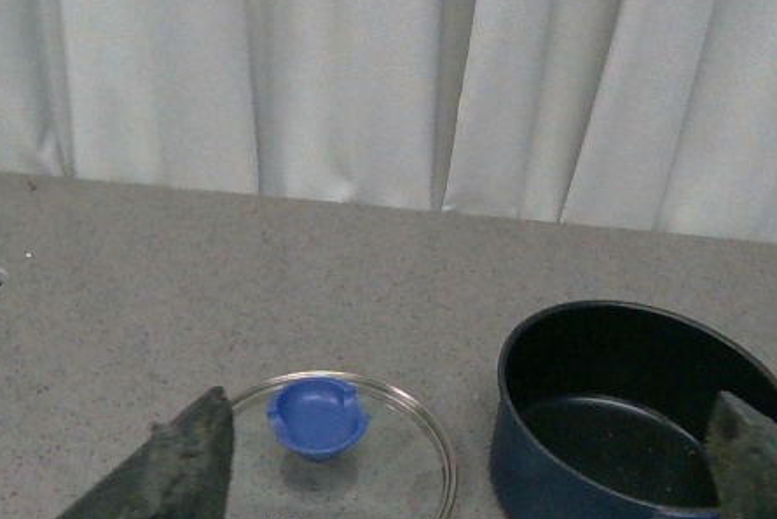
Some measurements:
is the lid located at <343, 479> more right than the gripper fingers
no
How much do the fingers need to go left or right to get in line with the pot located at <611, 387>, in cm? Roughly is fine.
right: 14cm
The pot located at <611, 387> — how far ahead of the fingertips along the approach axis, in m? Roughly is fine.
0.31m
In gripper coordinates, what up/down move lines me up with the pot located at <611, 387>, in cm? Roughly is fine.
down: 24cm
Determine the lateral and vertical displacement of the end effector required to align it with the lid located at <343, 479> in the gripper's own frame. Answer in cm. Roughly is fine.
left: 4cm, down: 25cm
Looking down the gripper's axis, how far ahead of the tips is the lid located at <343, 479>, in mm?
237mm
